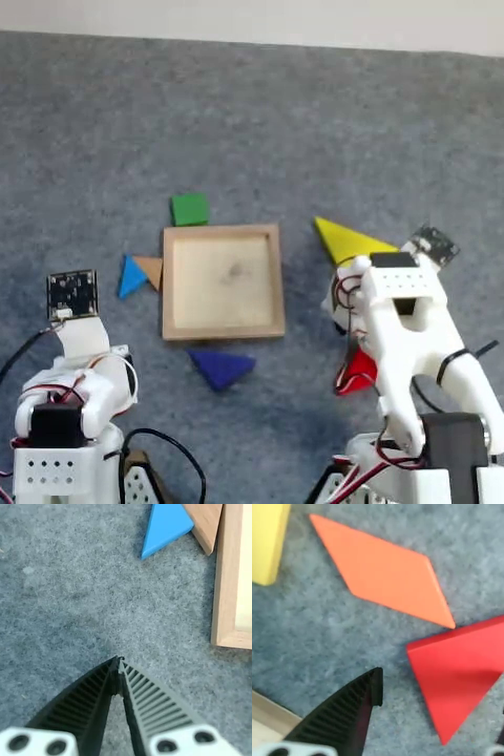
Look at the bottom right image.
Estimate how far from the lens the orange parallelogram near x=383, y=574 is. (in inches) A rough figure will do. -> 4 in.
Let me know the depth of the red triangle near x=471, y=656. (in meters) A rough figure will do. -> 0.11 m.
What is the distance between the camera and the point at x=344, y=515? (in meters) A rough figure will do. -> 0.10 m.
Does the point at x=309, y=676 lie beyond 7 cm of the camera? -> Yep.
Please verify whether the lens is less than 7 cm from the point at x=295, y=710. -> Nope.
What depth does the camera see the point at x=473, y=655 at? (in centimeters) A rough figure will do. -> 11 cm.
